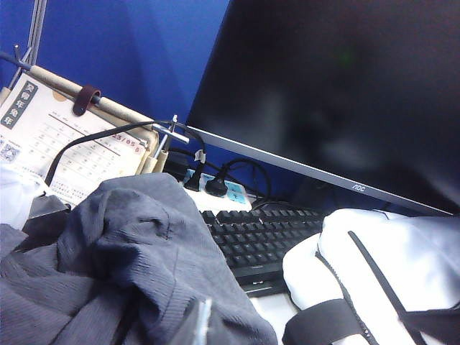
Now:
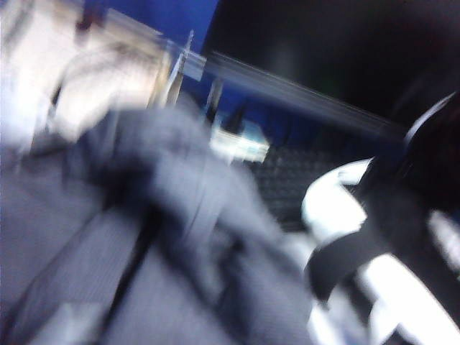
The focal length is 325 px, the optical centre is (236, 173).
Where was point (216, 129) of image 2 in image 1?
[201, 193]
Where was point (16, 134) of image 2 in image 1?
[13, 218]
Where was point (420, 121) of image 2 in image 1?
hidden
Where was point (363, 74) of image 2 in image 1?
[332, 143]
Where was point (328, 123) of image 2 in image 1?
[307, 182]
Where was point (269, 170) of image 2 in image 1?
[250, 234]
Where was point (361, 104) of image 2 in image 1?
[333, 169]
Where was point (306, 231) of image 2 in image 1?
[287, 293]
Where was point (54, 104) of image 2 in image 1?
[49, 185]
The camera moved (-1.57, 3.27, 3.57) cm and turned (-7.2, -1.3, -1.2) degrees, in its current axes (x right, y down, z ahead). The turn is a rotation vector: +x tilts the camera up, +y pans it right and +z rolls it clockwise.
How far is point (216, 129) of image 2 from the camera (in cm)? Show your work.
Same point in image 1: (201, 193)
Lens distortion: small
Without the rotation = (201, 193) rotated by (7.2, 1.3, 1.2) degrees = (208, 151)
Parallax in y = 151 − 129 = 22 px
Pixels from centre = 151 − 173 = -22 px
Depth = (focal length × move down − pixels from centre × move ahead) / parallax = (325 × 3.27 − (-22) × 3.57) / 22 = (1062.75 − (-78.54)) / 22 = 1141.29 / 22 = 51.9 cm
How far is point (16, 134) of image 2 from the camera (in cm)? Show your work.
Same point in image 1: (13, 218)
Lens distortion: small
Without the rotation = (13, 218) rotated by (7.2, 1.3, 1.2) degrees = (25, 172)
Parallax in y = 172 − 134 = 38 px
Pixels from centre = 172 − 173 = -1 px
Depth = (focal length × move down − pixels from centre × move ahead) / parallax = (325 × 3.27 − (-1) × 3.57) / 38 = (1062.75 − (-3.57)) / 38 = 1066.32 / 38 = 28.1 cm
